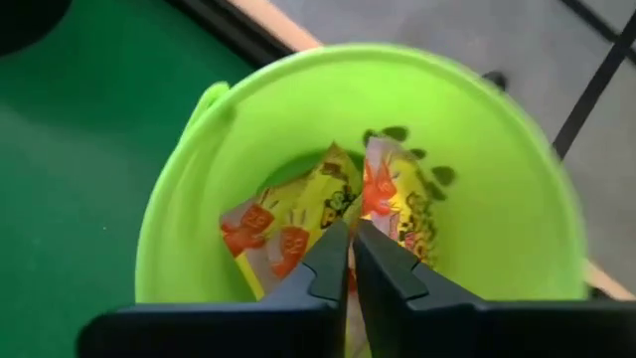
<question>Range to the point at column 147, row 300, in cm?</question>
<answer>10.4 cm</answer>
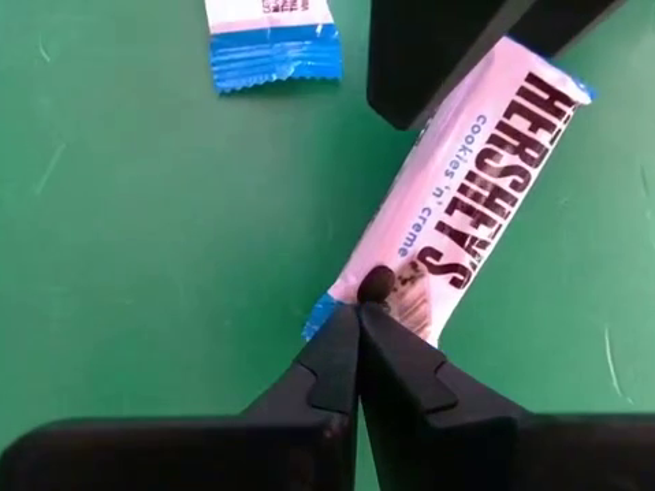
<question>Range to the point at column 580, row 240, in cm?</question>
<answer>12.0 cm</answer>
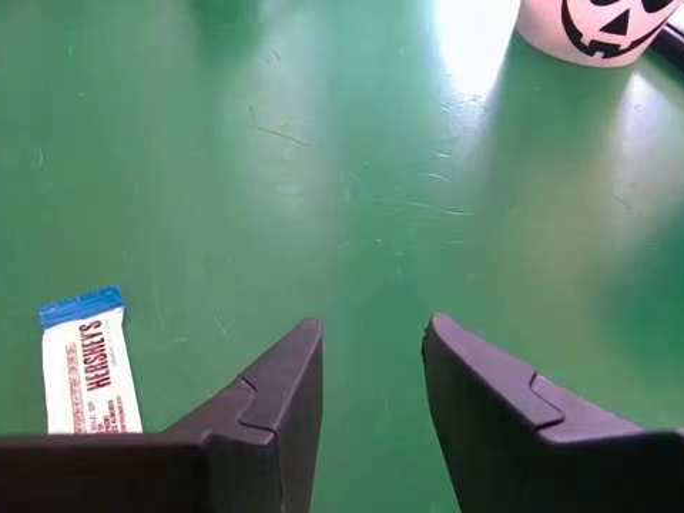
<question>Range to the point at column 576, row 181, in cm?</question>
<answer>29.2 cm</answer>
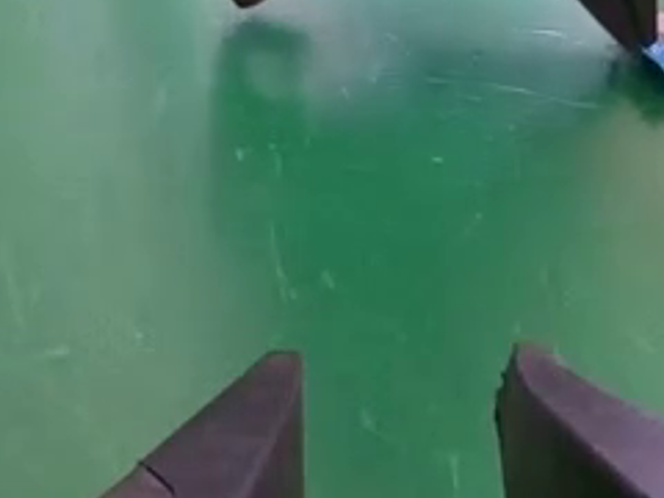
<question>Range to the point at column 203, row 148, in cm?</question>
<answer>23.8 cm</answer>
